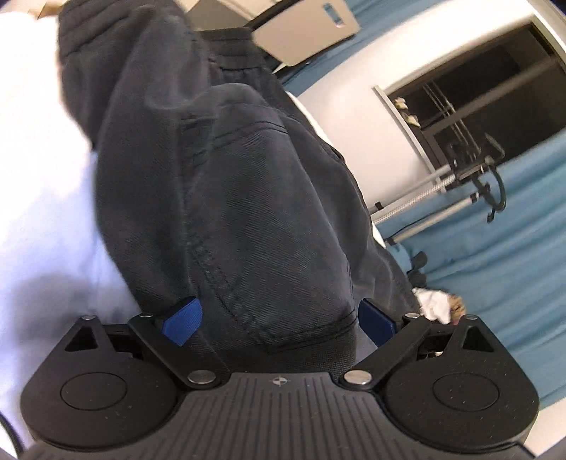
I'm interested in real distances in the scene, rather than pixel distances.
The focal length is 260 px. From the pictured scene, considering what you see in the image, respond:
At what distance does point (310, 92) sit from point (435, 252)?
119.6 cm

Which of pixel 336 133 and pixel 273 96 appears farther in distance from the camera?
pixel 336 133

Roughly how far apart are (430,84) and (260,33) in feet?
3.71

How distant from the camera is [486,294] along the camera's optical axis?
1080 mm

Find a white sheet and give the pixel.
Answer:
[39,198]

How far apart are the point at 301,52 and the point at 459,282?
1.33 m

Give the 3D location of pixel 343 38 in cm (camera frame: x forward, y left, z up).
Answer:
(78.3, -25.0, 75.8)

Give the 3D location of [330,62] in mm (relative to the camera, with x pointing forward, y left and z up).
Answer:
(1312, -313, 1035)

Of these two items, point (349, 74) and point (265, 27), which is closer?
point (265, 27)

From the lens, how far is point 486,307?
1082 mm

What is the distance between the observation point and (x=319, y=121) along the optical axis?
1482 mm

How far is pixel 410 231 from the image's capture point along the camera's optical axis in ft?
3.26

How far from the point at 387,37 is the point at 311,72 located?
0.54m

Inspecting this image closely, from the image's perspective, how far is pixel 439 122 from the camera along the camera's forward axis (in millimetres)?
1211

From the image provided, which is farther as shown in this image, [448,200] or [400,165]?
[400,165]

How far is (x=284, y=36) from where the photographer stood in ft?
2.39

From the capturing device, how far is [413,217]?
1.07 m

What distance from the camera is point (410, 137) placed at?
1243 millimetres
